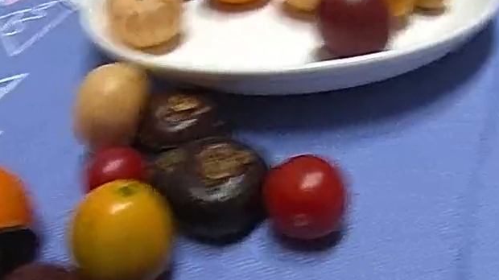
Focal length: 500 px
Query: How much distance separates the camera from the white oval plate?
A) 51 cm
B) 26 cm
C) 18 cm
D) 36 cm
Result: B) 26 cm
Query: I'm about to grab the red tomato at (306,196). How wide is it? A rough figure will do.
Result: 3 cm
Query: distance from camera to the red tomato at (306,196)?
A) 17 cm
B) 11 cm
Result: A) 17 cm
